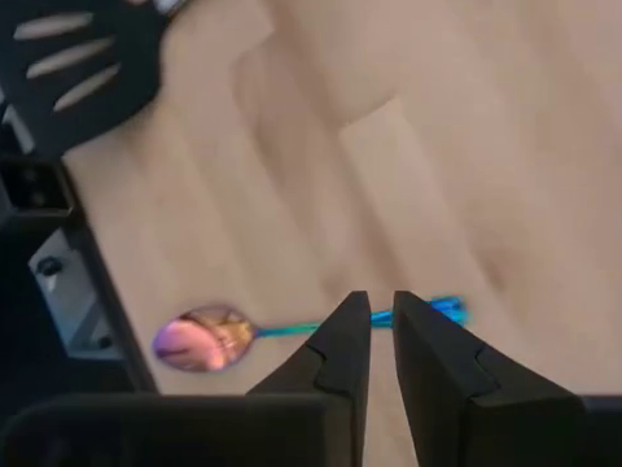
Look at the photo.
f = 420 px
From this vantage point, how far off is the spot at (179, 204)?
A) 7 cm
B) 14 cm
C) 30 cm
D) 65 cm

C

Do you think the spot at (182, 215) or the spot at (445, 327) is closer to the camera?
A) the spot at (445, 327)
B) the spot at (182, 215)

A

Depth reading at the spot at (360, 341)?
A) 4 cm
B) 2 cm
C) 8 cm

C

